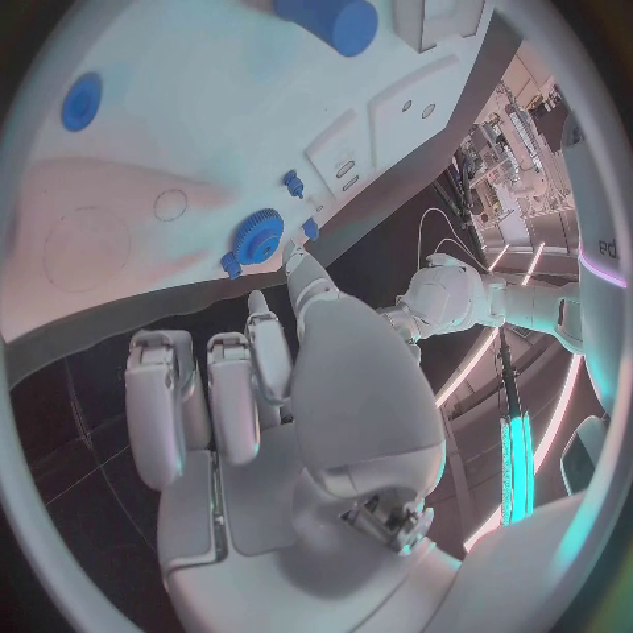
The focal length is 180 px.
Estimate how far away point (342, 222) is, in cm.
35.9
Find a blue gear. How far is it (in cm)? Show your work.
Pixel: (260, 234)
Opposite edges: (244, 264), (271, 210)
Size in the image = sqrt((271 - 244)^2 + (264 - 210)^2) = 60 px
Physical size ≈ 5.7 cm
Distance = focal length * physical size / size in the image = 180 * 5.7 / 60 = 17.1 cm
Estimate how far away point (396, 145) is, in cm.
17.6
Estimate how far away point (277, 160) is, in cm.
11.9
